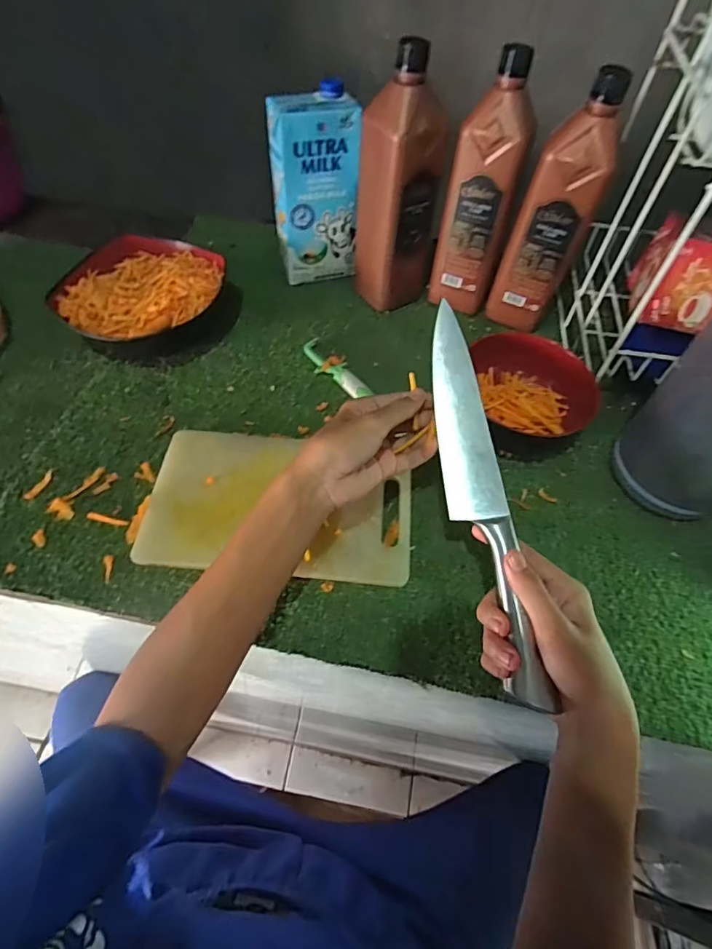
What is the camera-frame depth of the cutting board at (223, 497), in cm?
47.2
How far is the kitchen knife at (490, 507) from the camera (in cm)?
37.5
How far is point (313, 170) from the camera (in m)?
0.583
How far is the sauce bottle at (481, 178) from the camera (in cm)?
55.2
